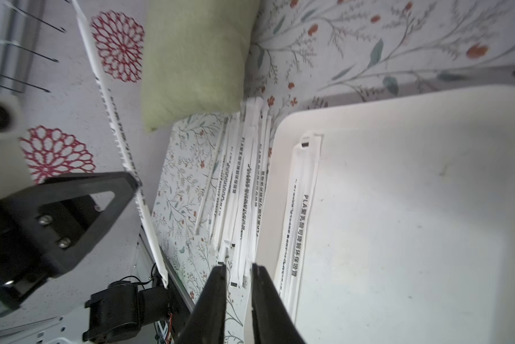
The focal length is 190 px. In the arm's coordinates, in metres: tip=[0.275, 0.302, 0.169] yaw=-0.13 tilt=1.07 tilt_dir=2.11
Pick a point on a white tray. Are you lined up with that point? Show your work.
White tray: pixel (409, 273)
Where the gripper would land, going straight down: (354, 255)
Error right in the picture ≈ 0.040 m
Error up in the picture ≈ -0.009 m
Picture right, in the arm's axes = (cos(yaw), sin(yaw)) = (cos(-0.13), sin(-0.13)) = (0.992, -0.130)
Picture up, in the arm's axes = (-sin(yaw), cos(yaw)) = (0.130, 0.992)
Move = error right * picture right + error up * picture up = 0.040 * (0.992, -0.130) + (-0.009) * (0.130, 0.992) = (0.039, -0.014) m
Target = tip + move = (0.275, 0.302) + (0.039, -0.014) = (0.314, 0.288) m
Distance to move = sqrt(0.039^2 + (-0.014)^2) = 0.041 m
Lined up (within 0.02 m)? 0.041 >= 0.02, so no
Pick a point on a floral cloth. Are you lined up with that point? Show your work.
Floral cloth: pixel (338, 52)
Where the gripper would land, going straight down: (354, 255)
Error right in the picture ≈ 0.018 m, ignoring height (the point only appears left of the landing spot because of the viewpoint)
Error up in the picture ≈ 0.222 m
Picture right, in the arm's axes = (cos(yaw), sin(yaw)) = (cos(-0.13), sin(-0.13)) = (0.992, -0.130)
Picture up, in the arm's axes = (-sin(yaw), cos(yaw)) = (0.130, 0.992)
Move = error right * picture right + error up * picture up = 0.018 * (0.992, -0.130) + 0.222 * (0.130, 0.992) = (0.047, 0.218) m
Target = tip + move = (0.275, 0.302) + (0.047, 0.218) = (0.322, 0.520) m
Distance to move = sqrt(0.047^2 + 0.218^2) = 0.223 m
Lined up (within 0.02 m)? 0.223 >= 0.02, so no
